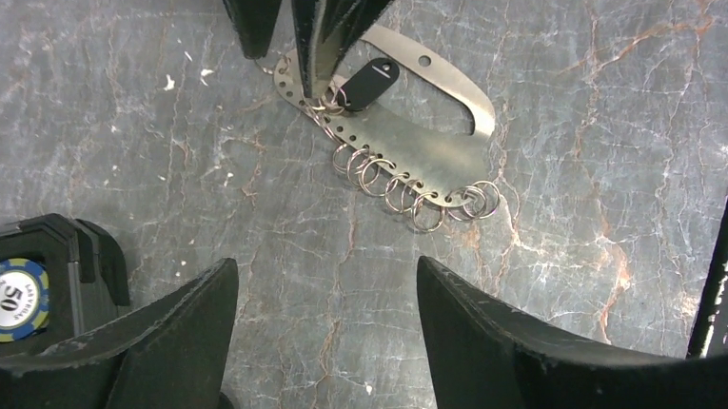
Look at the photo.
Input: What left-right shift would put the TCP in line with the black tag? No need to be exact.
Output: I'd say 3 centimetres to the right.
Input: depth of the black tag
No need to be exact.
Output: Around 26 centimetres.
